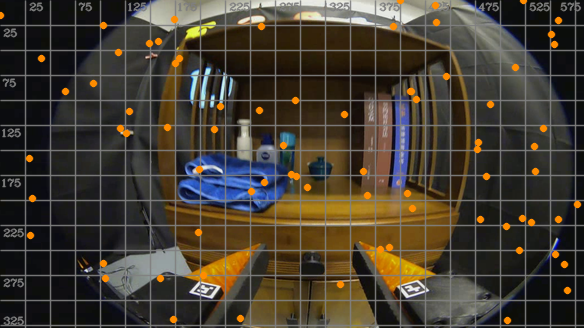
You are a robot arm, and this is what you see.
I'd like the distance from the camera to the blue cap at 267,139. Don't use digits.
Nineteen inches
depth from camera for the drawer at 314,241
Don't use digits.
Nine inches
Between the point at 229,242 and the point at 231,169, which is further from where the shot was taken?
The point at 231,169
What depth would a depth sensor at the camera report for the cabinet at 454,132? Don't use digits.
Nine inches
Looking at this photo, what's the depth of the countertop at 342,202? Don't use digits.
Twelve inches
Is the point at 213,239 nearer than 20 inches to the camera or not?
Yep
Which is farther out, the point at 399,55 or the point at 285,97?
The point at 285,97
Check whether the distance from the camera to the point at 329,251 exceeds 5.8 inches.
Yep
